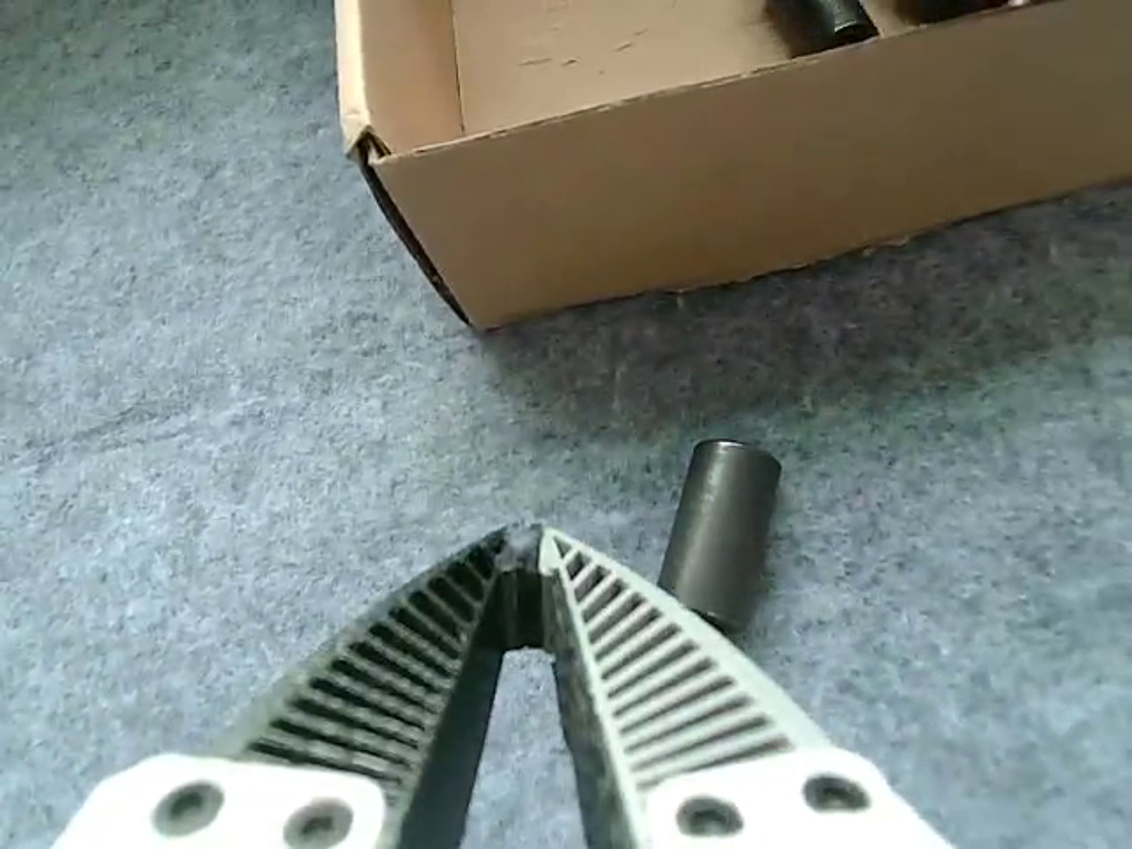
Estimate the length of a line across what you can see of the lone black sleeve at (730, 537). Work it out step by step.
Real size ≈ 1.7 cm
Opposite edges: (675, 523), (765, 547)
Apparent size = √((765 - 675)² + (547 - 523)²) = 93 px
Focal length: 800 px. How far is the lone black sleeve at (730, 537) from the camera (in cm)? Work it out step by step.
Distance from the camera = focal length · real size / apparent size = 800 · 1.7 / 93 = 14.6 cm
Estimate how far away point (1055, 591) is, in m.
0.14
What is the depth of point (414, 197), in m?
0.14
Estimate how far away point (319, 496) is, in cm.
17.1
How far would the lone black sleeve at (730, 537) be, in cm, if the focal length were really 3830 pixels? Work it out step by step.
Distance from the camera = focal length · real size / apparent size = 3830 · 1.7 / 93 = 70.0 cm
